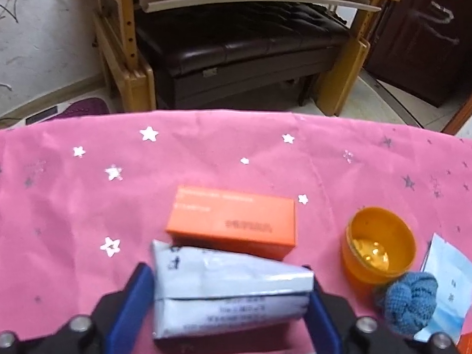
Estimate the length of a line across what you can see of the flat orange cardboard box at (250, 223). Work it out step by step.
Physical span ≈ 5.5 cm
Opposite edges: (170, 212), (296, 230)
Span in pixels = √((296 - 170)² + (230 - 212)²) = 127 px
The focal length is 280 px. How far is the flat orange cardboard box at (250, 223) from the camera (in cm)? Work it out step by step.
Depth = focal length · physical span / span in pixels = 280 · 5.5 / 127 = 12.1 cm
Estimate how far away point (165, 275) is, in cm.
10.7
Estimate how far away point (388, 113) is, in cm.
147.1
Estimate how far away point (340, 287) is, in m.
0.131
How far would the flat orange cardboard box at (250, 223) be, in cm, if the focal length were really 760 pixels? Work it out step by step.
Depth = focal length · physical span / span in pixels = 760 · 5.5 / 127 = 32.9 cm
